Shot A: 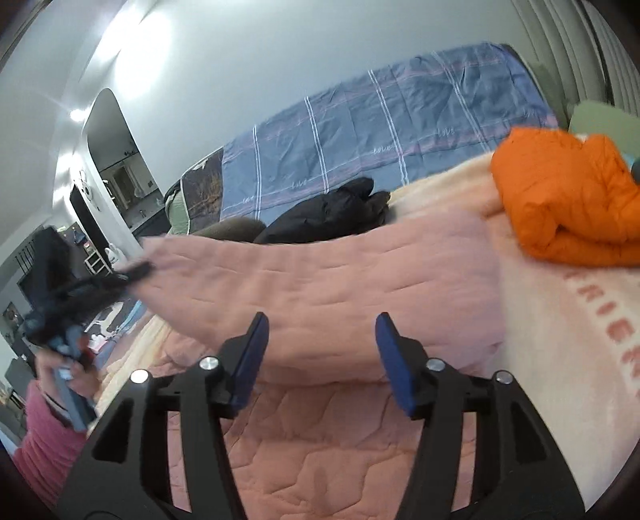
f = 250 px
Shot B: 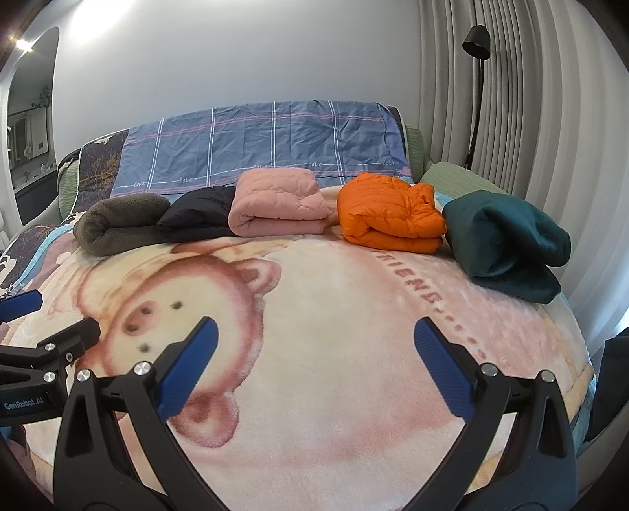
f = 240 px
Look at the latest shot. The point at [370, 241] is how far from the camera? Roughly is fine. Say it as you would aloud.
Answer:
Four hundred sixty-six millimetres
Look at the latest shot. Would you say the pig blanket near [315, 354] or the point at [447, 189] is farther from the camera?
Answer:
The point at [447, 189]
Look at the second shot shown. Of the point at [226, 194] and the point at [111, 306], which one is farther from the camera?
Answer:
The point at [226, 194]
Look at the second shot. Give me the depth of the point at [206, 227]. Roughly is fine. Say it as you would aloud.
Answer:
Four hundred ninety-six millimetres
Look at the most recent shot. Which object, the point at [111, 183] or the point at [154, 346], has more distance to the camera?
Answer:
The point at [111, 183]
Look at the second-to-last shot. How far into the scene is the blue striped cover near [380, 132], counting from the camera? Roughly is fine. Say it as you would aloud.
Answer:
Eight hundred sixteen millimetres
